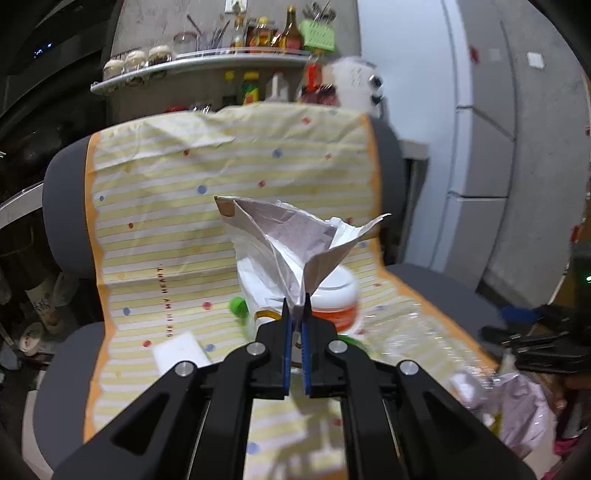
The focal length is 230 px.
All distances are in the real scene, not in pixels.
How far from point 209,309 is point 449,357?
399 mm

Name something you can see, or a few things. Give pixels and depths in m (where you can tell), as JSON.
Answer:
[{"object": "crumpled paper wrapper", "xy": [292, 240], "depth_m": 0.156}, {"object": "chair", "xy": [63, 207]}, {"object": "crumpled plastic bag", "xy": [517, 410]}]

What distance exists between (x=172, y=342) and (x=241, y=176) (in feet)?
0.883

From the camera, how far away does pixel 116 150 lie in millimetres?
280

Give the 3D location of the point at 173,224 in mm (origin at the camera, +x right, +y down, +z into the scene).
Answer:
(-197, -41, 329)

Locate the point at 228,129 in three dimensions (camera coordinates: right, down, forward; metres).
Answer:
(-0.108, -0.197, 0.325)

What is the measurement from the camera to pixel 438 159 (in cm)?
55.9

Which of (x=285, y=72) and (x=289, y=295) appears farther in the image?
(x=285, y=72)

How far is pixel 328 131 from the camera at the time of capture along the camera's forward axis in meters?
0.397

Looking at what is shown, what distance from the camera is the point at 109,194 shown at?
0.287 meters

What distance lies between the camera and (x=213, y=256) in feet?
1.180

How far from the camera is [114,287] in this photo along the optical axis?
0.309 meters

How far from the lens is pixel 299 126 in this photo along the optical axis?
0.372 meters

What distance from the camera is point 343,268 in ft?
1.134

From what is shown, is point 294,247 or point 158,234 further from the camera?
point 158,234

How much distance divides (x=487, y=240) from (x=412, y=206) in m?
0.409

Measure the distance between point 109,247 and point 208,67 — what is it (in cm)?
66.5

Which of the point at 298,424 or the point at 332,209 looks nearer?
the point at 298,424
